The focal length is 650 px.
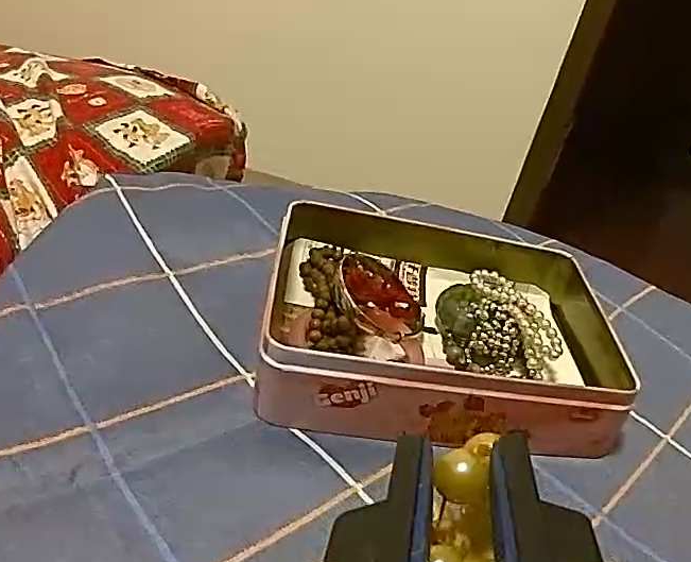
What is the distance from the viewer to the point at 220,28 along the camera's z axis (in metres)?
1.476

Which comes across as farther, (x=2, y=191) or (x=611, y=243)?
(x=611, y=243)

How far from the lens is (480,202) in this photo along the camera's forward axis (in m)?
1.605

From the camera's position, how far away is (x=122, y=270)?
37.9 cm

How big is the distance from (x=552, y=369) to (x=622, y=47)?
2855 millimetres

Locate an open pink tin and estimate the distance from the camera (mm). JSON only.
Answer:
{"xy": [437, 407], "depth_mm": 312}

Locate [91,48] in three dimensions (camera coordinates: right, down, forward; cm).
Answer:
(-68.2, -59.7, 155.0)

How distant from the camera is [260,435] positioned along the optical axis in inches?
12.21

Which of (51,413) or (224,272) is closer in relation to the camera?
(51,413)

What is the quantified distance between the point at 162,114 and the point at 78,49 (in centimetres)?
116.6

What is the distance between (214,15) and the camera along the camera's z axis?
4.794 feet

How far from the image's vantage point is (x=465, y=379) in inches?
12.01

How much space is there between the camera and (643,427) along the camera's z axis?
366mm

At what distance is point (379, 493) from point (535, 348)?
137 millimetres

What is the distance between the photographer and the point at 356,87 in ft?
4.930

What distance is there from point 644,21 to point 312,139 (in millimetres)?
1998

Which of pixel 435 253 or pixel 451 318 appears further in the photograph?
pixel 435 253

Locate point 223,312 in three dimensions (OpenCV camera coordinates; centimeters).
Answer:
(-7.2, 1.8, 37.9)
